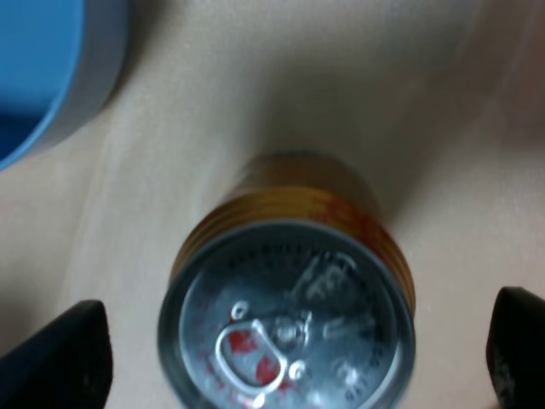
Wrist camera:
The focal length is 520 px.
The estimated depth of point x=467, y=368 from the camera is 22.1 centimetres.
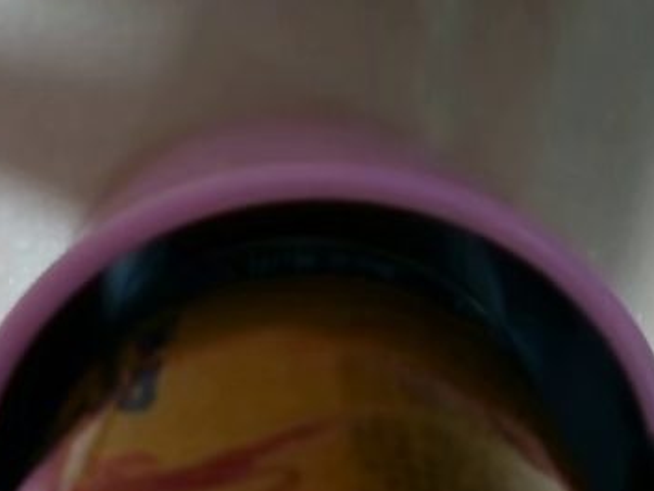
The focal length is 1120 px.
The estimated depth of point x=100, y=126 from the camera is 17.4 centimetres.
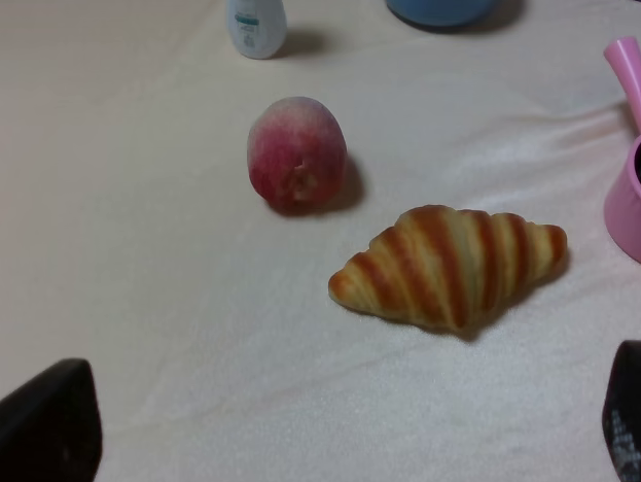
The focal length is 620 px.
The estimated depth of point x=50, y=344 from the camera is 38.7 centimetres.
